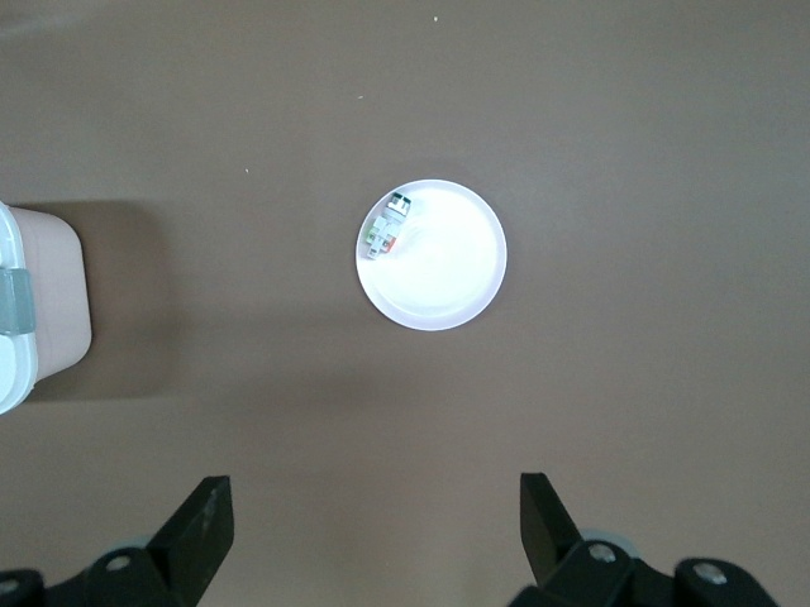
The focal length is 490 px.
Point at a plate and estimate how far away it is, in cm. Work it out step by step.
Position in the image: (439, 275)
Edge pixels: (356, 255), (506, 255)
Apparent span = 506 - 356 = 150 px
Actual span ≈ 18.5 cm
Depth = focal length * actual span / apparent span = 490 * 18.5 / 150 = 60.4 cm
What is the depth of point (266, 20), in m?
0.59
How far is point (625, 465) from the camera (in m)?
0.64
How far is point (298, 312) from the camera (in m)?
0.63
